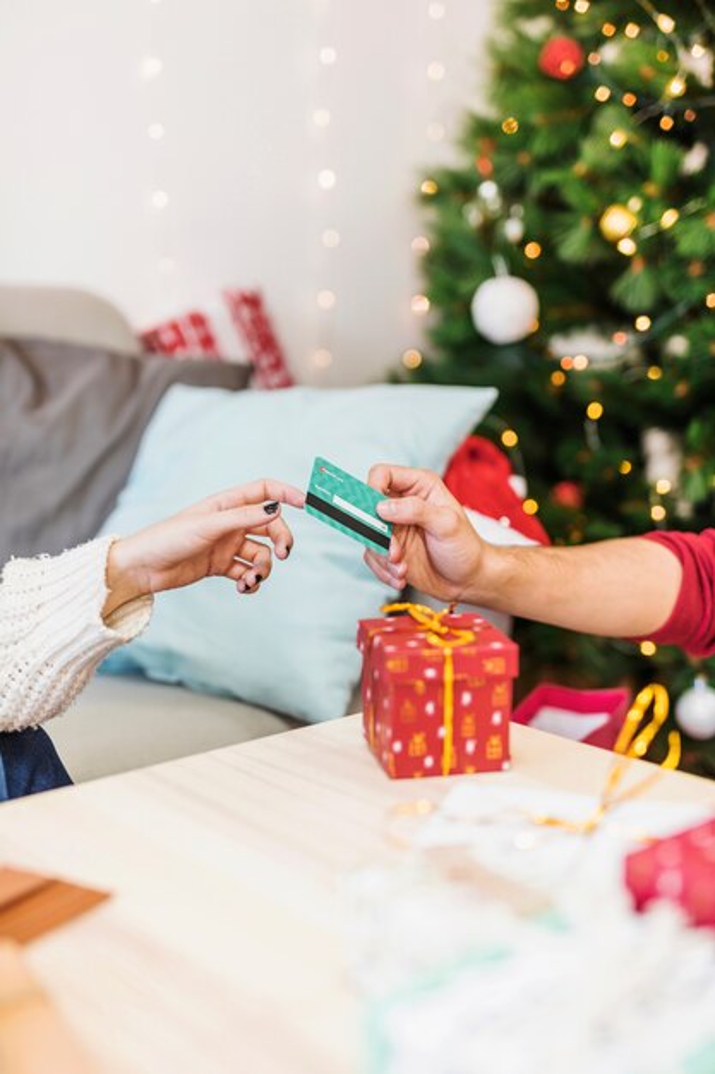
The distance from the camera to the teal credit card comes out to 1.54 m.
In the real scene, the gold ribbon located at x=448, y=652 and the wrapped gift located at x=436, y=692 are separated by 0.03 m, point to point.
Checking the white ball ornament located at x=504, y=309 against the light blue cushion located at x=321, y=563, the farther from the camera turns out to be the white ball ornament.
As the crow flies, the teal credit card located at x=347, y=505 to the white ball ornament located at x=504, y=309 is 1.25 m.
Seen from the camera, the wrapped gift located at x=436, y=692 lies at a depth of 1.51 m.
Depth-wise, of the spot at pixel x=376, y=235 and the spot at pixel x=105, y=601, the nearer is the spot at pixel x=105, y=601.
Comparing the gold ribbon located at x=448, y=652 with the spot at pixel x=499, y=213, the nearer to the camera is the gold ribbon located at x=448, y=652.
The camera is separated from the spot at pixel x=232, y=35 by 2.89 m.
